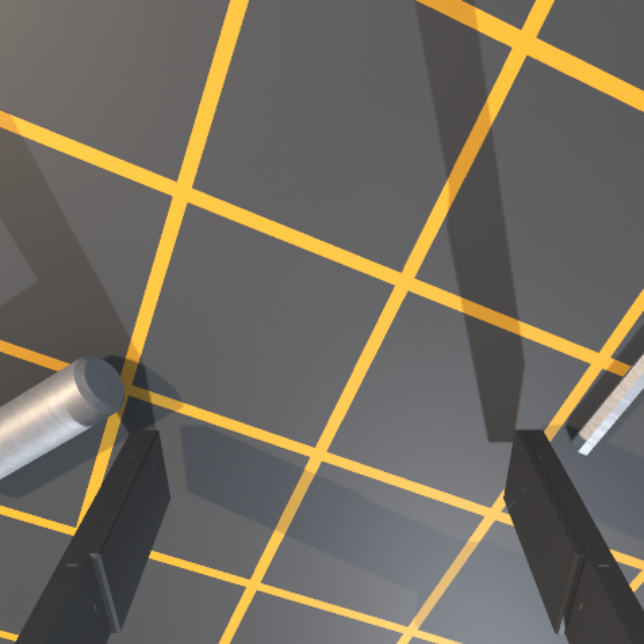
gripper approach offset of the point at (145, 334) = 0.3 in.
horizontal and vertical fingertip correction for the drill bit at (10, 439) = Left 2.5 in, up 0.4 in.
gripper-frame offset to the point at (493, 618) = Right 1.7 in, down 2.2 in, forward 0.2 in.
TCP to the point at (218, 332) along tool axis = 0.3 in.
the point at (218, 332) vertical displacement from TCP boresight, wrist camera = Up 1.1 in.
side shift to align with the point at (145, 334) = Left 1.5 in.
